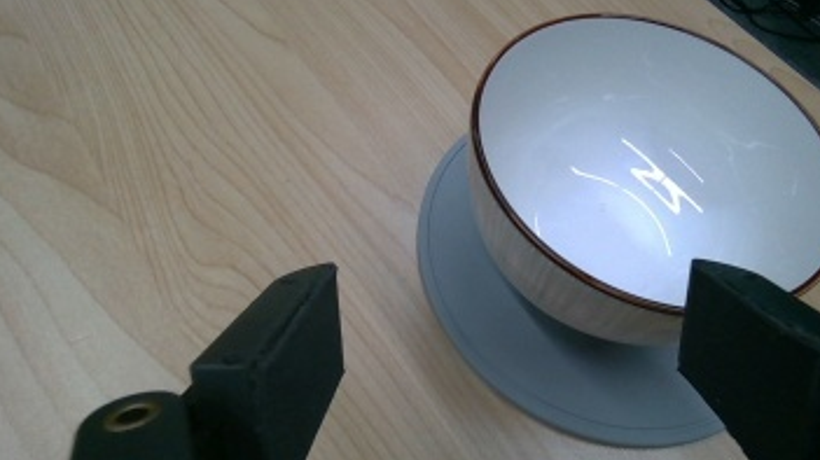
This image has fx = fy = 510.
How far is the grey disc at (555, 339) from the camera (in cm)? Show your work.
Physical span ≈ 12.5 cm
Edges: (423, 206), (660, 444)
Apparent span = √((660 - 423)² + (444 - 206)²) = 336 px
Depth = focal length · physical span / apparent span = 510 · 12.5 / 336 = 19.0 cm
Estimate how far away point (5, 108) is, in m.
0.204
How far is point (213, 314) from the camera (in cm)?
17.7
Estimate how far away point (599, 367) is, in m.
0.185
